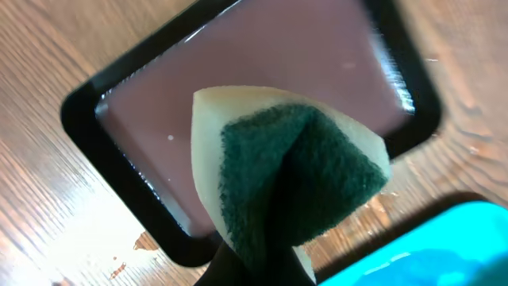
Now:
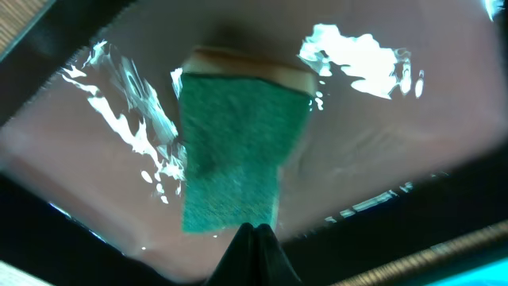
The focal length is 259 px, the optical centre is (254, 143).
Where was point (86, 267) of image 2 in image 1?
[135, 195]
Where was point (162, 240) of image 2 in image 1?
[187, 189]
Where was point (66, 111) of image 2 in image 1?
[153, 83]
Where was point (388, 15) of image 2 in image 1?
[328, 41]
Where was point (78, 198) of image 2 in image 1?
[140, 146]
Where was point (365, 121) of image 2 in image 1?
[323, 100]
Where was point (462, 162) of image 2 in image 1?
[387, 132]
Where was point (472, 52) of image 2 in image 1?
[374, 62]
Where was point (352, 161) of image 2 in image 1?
hidden
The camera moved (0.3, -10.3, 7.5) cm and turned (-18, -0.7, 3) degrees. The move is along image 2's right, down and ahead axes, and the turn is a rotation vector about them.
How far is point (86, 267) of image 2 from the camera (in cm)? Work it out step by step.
In image 1: (135, 195)
Lens distortion: small
Corrected for the turn = (135, 195) rotated by (18, 0.7, -3) degrees = (141, 119)
Disparity in y = 119 - 267 = -148 px
Pixels from centre = 119 - 143 = -24 px
Depth = (focal length * move down - pixels from centre * move ahead) / disparity = (259 * (-10.3) - (-24) * 7.5) / (-148) = (-2667.7 - (-180)) / (-148) = -2487.7 / (-148) = 16.8 cm
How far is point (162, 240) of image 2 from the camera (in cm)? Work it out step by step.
In image 1: (187, 189)
Lens distortion: small
Corrected for the turn = (187, 189) rotated by (18, 0.7, -3) degrees = (191, 110)
Disparity in y = 110 - 240 = -130 px
Pixels from centre = 110 - 143 = -33 px
Depth = (focal length * move down - pixels from centre * move ahead) / disparity = (259 * (-10.3) - (-33) * 7.5) / (-130) = (-2667.7 - (-247.5)) / (-130) = -2420.2 / (-130) = 18.6 cm
